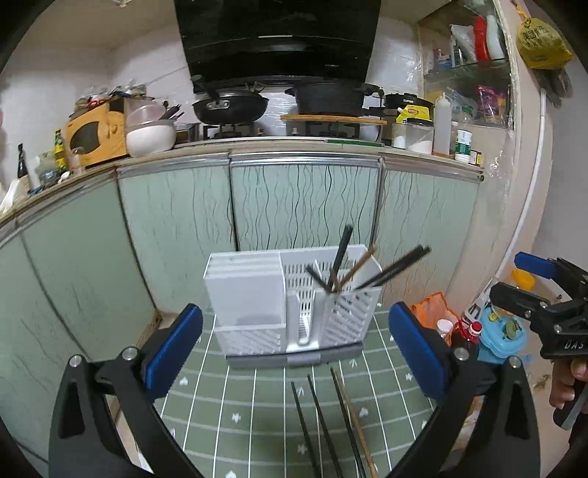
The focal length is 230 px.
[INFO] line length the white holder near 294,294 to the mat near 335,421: 0.210 metres.
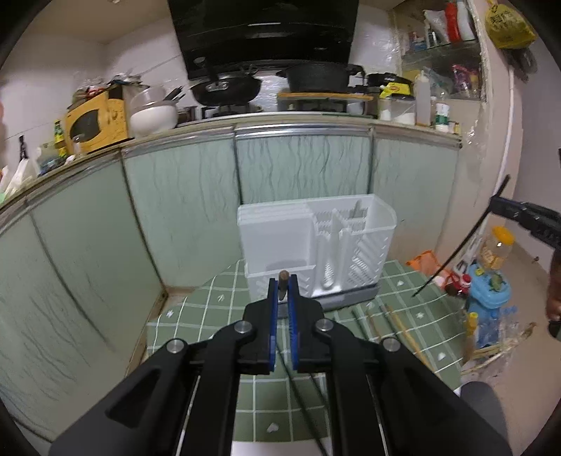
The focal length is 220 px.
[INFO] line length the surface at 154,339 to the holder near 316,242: 0.337 metres.
